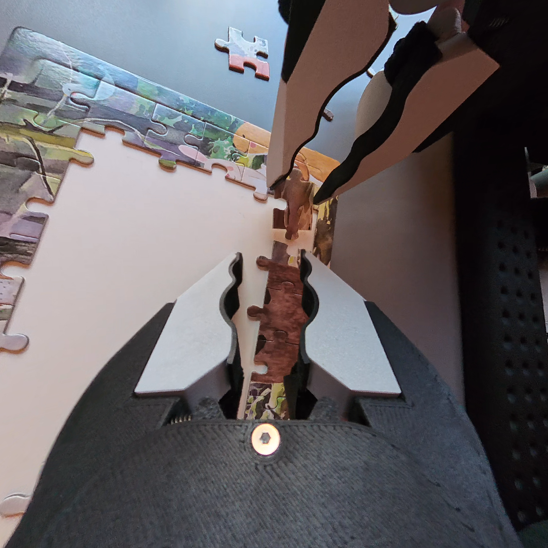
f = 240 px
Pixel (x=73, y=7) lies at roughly 14.3 centimetres from the camera.
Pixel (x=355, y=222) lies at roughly 19.3 centimetres from the camera.
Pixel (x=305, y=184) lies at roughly 17.2 centimetres from the camera.
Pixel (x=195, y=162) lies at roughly 15.3 centimetres from the camera.
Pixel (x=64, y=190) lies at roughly 12.8 centimetres from the camera.
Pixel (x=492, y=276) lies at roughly 21.0 centimetres from the camera.
